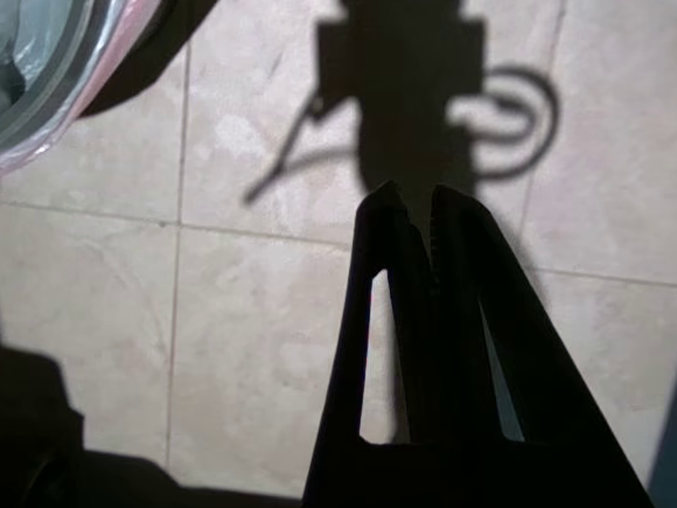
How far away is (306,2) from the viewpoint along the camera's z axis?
0.616 metres

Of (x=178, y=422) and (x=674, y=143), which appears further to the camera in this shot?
(x=178, y=422)

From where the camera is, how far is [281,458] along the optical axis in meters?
0.763

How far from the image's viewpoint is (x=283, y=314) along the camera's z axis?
0.713m

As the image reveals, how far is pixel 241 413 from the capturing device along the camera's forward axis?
748 mm

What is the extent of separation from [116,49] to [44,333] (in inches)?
16.61

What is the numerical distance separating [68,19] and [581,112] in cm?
42.8

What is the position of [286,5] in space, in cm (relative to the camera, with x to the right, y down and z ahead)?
(-4.3, -20.5, 61.8)

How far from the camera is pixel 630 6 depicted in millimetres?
600

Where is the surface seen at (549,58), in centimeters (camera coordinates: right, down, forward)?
(17.6, -16.3, 61.9)

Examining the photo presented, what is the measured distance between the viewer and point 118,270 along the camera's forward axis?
0.705 meters

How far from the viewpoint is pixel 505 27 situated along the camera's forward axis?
613 millimetres

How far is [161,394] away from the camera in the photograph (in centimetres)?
74.4

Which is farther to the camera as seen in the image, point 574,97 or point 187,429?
point 187,429

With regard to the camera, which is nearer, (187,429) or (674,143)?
(674,143)

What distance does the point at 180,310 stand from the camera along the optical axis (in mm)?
715

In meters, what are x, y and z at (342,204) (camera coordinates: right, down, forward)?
(0.003, -0.044, 0.675)

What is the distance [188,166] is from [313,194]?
0.113 metres

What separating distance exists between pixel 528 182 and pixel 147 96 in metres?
0.339

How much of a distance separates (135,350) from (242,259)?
0.140m

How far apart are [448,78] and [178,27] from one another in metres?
0.230
